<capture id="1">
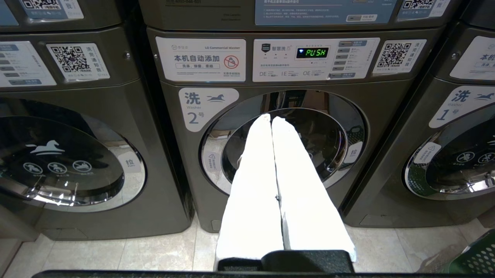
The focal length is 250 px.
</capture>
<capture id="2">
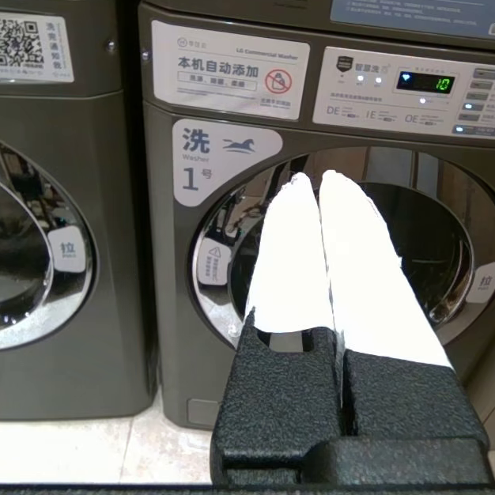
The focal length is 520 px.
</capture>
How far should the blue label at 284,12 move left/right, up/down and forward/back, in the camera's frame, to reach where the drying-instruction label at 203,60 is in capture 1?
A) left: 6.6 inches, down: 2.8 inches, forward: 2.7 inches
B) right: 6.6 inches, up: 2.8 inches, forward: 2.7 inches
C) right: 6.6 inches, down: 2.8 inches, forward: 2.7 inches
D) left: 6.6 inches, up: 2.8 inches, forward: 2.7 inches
A
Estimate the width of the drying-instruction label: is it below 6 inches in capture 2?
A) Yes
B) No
A
